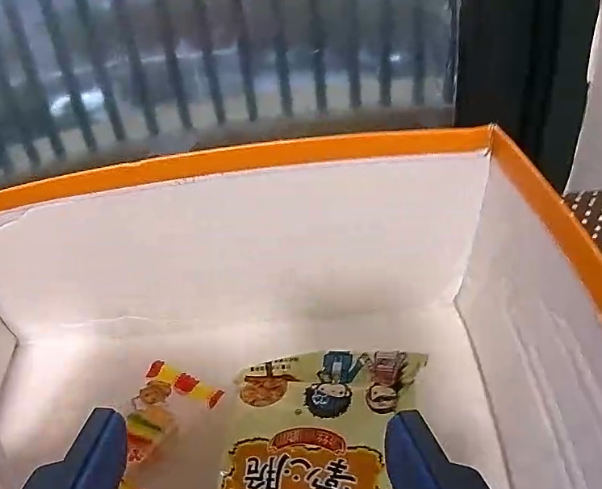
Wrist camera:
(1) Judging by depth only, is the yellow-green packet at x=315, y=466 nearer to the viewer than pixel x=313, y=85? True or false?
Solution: True.
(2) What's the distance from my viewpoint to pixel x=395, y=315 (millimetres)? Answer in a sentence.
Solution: Relative to the camera, pixel x=395, y=315 sits at a depth of 282 millimetres.
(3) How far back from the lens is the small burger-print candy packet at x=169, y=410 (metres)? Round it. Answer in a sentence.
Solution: The small burger-print candy packet at x=169, y=410 has a depth from the camera of 0.23 metres.
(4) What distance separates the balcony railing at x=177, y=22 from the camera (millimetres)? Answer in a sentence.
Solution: The camera sees the balcony railing at x=177, y=22 at a depth of 444 millimetres.
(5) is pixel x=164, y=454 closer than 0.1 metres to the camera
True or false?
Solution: False.
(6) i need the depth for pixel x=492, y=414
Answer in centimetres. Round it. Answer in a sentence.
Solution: From the lens, pixel x=492, y=414 is about 23 centimetres away.
